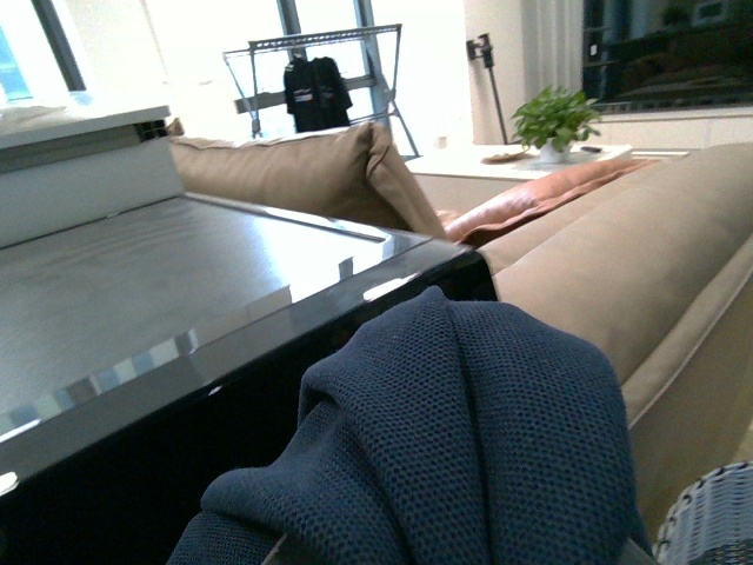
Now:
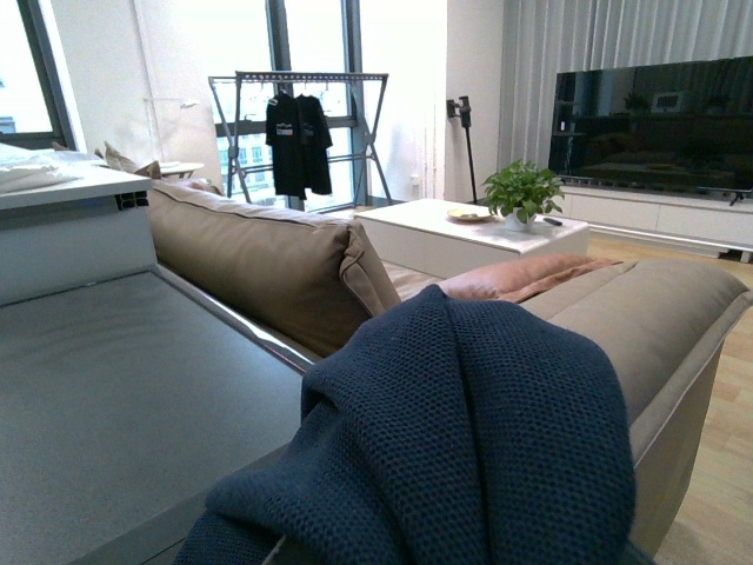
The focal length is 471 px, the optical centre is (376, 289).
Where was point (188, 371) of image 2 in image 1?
[218, 248]
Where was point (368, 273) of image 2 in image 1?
[396, 175]
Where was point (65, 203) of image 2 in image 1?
[87, 134]
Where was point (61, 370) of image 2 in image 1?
[96, 264]
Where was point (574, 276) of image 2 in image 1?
[619, 177]
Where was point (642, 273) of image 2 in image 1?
[696, 159]
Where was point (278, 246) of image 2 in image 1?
[302, 163]
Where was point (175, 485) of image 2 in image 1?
[207, 314]
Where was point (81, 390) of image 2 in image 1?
[115, 273]
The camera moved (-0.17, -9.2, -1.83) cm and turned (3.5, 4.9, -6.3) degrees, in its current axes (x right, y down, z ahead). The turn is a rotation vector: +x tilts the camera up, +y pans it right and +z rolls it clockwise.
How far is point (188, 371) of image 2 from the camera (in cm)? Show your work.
Match in image 1: (218, 248)
Lens distortion: small
Corrected for the turn = (218, 248) rotated by (-3.5, -4.9, 6.3) degrees = (177, 256)
Parallax in y = 256 - 371 = -115 px
Pixels from centre = 256 - 289 = -33 px
Depth = (focal length * move down - pixels from centre * move ahead) / parallax = (471 * (-9.2) - (-33) * (-1.83)) / (-115) = (-4333.2 - 60.39) / (-115) = -4393.59 / (-115) = 38.2 cm
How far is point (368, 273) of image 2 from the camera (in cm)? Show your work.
Match in image 1: (396, 175)
Lens distortion: small
Corrected for the turn = (396, 175) rotated by (-3.5, -4.9, 6.3) degrees = (366, 206)
Parallax in y = 206 - 273 = -67 px
Pixels from centre = 206 - 289 = -83 px
Depth = (focal length * move down - pixels from centre * move ahead) / parallax = (471 * (-9.2) - (-83) * (-1.83)) / (-67) = (-4333.2 - 151.89) / (-67) = -4485.09 / (-67) = 66.9 cm
